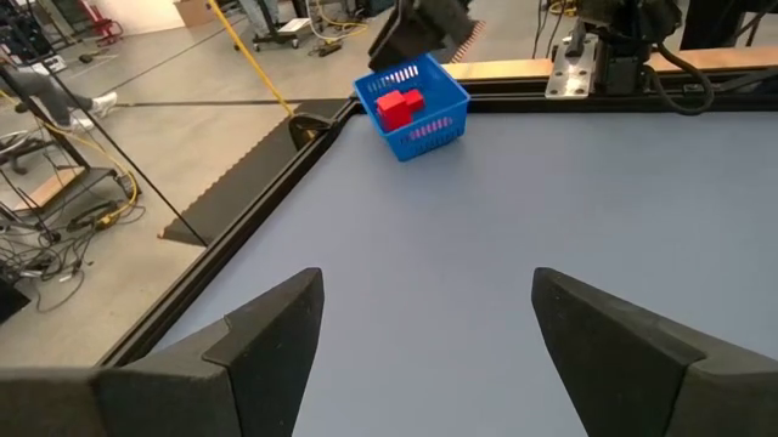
### does the basket at (x=435, y=128) fall within 17 centimetres of gripper tips
Answer yes or no.
no

